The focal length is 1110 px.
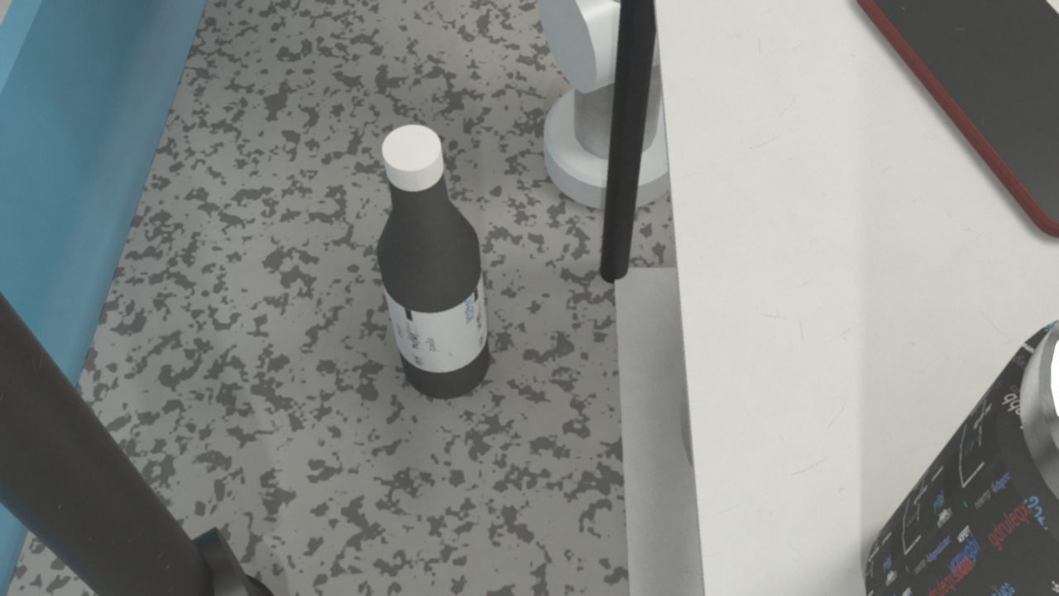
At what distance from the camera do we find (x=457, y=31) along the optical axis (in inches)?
36.42

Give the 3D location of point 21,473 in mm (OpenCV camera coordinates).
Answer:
(-185, 64, 404)

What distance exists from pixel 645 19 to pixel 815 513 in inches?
11.68

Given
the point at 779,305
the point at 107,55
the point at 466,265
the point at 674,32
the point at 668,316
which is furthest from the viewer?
the point at 107,55

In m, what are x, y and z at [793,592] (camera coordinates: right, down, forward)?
(0.086, 0.096, 0.361)

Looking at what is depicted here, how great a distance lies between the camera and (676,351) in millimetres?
760

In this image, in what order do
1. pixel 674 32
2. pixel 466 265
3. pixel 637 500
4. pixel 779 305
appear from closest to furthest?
pixel 779 305, pixel 674 32, pixel 466 265, pixel 637 500

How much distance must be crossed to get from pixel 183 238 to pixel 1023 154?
23.20 inches

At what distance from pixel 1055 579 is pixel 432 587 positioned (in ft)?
1.59

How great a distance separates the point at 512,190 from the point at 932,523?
576 mm

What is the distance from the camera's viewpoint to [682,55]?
19.01 inches

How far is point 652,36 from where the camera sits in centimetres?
58.8

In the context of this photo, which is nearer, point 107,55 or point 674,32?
point 674,32

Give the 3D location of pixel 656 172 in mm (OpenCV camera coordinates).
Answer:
(92, -91, 804)

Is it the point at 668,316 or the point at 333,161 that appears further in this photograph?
the point at 333,161

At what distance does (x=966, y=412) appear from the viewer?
1.290 ft

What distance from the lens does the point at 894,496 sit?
37.8 cm

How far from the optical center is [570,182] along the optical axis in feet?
2.67

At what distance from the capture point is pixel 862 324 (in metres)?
0.41

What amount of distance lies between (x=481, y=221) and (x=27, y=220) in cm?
31.0

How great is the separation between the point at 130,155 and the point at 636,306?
1.398ft

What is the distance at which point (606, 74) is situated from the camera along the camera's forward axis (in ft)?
2.29
